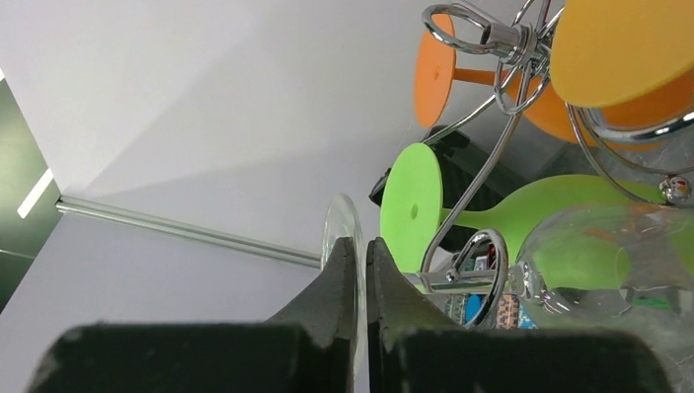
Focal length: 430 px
Camera-to-point (263, 270) range? Give it in metres. Roughly is fine. Leave out the unit. Answer: 1.11
Could you figure out which of point (257, 238) and point (631, 29) is farther away? Answer: point (257, 238)
How far off is point (214, 154) from point (285, 234)? Give it in metres. Roughly is fine. Leave out the unit. Answer: 0.30
Relative to the camera, is point (285, 234) nearer than point (214, 154)? Yes or no? Answer: No.
Which is closer to the camera if you compare point (282, 225) and point (257, 65)? Answer: point (257, 65)
